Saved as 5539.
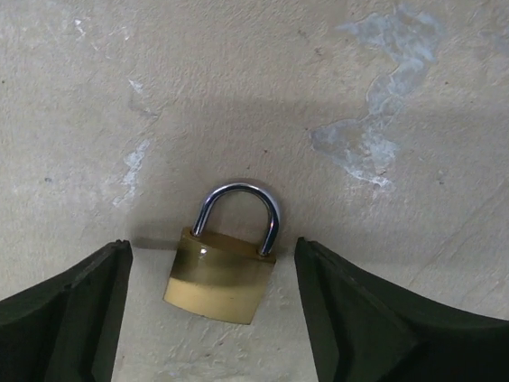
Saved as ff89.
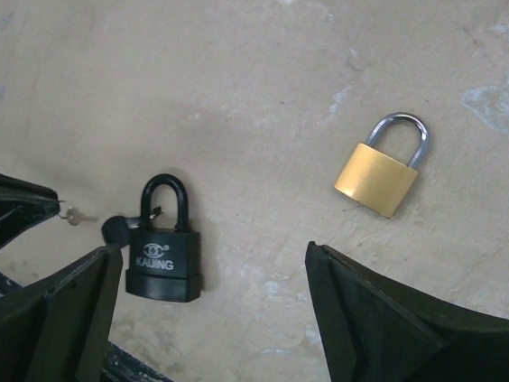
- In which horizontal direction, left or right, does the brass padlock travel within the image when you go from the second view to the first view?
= left
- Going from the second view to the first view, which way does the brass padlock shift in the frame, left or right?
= left
